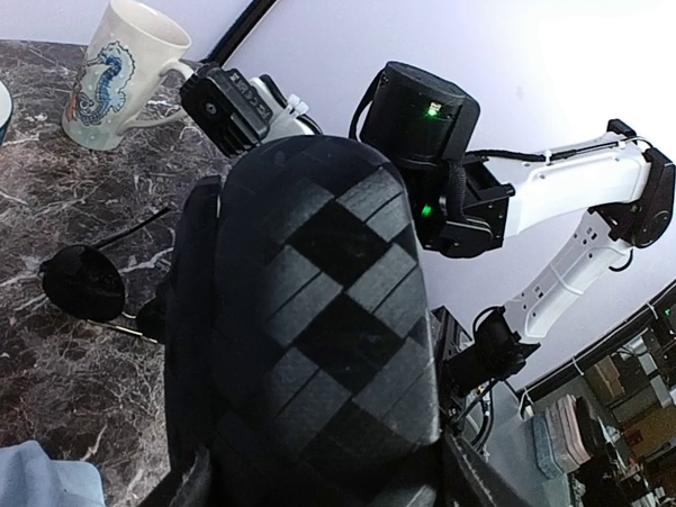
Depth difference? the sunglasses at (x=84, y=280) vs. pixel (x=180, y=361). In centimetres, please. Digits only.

13.4

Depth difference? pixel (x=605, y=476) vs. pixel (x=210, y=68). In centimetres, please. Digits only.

208.1

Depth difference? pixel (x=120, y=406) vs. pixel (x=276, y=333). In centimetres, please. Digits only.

13.1

